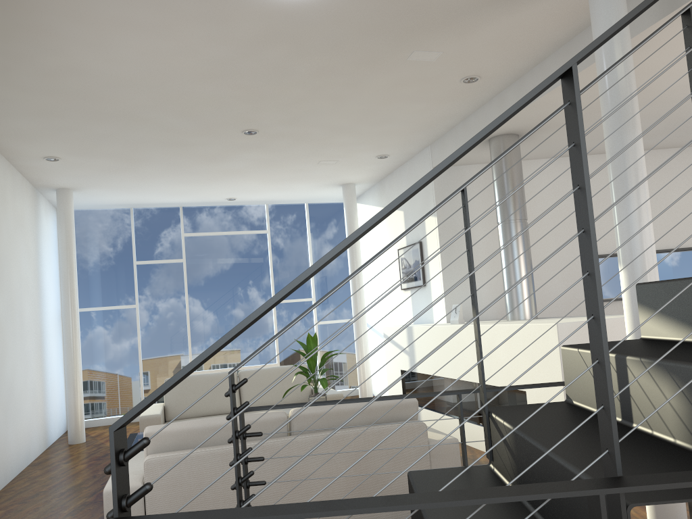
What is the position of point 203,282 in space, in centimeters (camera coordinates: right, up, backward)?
(-168, -8, -702)

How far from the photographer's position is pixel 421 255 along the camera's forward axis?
18.1ft

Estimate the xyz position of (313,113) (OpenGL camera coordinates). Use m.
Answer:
(-0.23, 1.13, -4.19)

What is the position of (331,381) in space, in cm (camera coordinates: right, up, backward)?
(-18, -130, -733)

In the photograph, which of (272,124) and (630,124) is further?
(272,124)

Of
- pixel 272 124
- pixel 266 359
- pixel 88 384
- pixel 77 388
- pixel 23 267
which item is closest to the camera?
pixel 272 124

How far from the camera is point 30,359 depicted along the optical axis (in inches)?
199

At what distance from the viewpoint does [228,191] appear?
6.41 meters

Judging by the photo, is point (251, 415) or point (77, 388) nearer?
point (251, 415)

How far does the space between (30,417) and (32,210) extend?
1844 mm

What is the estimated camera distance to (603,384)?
35.3 inches

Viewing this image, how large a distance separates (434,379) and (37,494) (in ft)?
9.45

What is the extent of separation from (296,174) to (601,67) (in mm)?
3664

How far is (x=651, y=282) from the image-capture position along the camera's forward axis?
171cm

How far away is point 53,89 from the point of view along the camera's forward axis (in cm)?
344

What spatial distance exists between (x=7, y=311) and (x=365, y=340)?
3.38 m

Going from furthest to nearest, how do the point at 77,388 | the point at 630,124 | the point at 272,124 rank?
the point at 77,388, the point at 272,124, the point at 630,124

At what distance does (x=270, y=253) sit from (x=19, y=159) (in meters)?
3.10

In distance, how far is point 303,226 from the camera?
24.3 ft

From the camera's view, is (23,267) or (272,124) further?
(23,267)

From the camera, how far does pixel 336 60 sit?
11.0 feet

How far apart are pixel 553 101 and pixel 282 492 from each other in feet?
9.18

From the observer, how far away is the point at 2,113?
3.73 m
